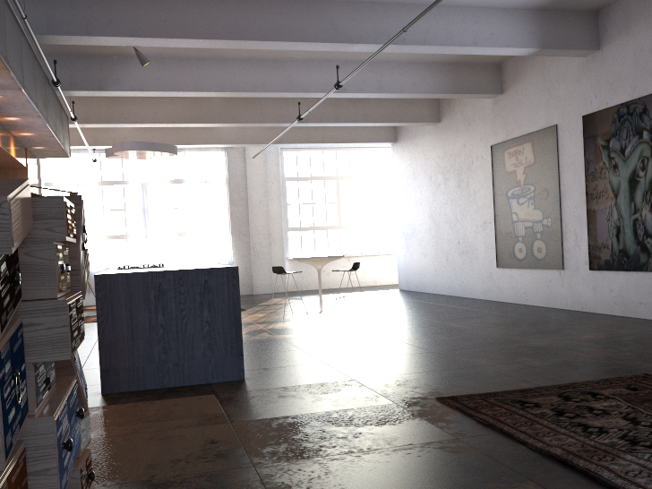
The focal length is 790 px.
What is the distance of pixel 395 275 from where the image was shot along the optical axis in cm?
2160

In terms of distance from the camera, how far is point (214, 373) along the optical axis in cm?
670

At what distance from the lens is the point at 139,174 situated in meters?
20.0

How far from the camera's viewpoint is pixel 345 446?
4.25 m

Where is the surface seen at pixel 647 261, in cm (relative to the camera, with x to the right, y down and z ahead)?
(390, 20, 934)

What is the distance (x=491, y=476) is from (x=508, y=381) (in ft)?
7.81

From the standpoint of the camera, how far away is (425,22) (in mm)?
9636

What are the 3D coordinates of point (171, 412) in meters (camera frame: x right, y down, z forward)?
(-1.06, 1.16, 5.54)

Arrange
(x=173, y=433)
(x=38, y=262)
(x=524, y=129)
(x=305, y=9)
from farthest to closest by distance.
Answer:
(x=524, y=129) → (x=305, y=9) → (x=173, y=433) → (x=38, y=262)

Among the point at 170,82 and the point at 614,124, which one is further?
the point at 170,82

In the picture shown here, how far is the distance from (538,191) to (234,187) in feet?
33.6

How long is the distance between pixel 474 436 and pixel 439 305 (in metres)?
9.11

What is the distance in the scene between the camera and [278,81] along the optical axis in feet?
40.0

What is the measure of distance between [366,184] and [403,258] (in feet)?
12.2

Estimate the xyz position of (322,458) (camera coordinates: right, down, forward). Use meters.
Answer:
(-0.01, 1.09, 4.05)

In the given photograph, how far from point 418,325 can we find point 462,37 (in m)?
3.69

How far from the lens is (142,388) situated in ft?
21.6

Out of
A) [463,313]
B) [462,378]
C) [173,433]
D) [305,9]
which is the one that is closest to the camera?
[173,433]

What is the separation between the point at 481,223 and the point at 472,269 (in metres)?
0.98

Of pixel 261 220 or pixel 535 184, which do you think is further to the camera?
pixel 261 220

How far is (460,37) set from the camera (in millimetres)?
9737

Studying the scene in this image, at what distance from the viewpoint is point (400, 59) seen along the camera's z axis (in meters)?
12.5

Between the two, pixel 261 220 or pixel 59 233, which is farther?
pixel 261 220
